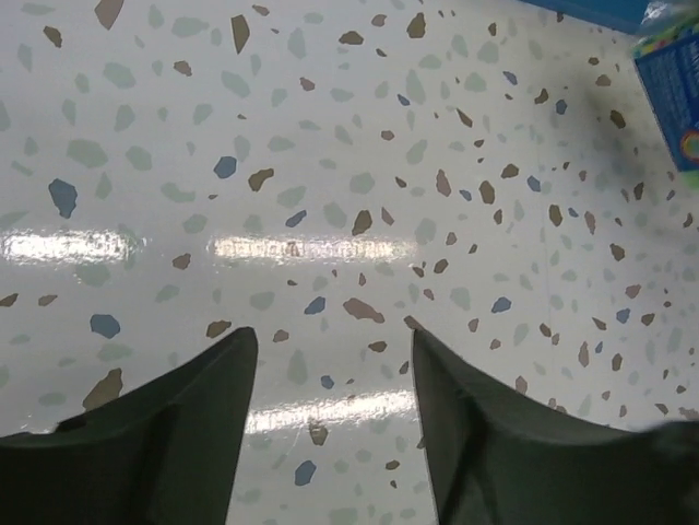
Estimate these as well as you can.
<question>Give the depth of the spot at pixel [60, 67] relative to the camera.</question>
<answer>Approximately 9.2 inches.</answer>
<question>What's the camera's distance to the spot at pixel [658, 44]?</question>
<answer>Its depth is about 11.3 inches.</answer>
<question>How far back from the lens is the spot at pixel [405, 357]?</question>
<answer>11.6 inches from the camera.</answer>
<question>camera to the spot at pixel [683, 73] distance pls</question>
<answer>Around 11.1 inches.</answer>
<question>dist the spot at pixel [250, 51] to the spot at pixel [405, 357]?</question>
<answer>Around 9.0 inches.</answer>
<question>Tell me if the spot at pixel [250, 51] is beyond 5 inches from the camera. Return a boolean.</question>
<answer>true</answer>
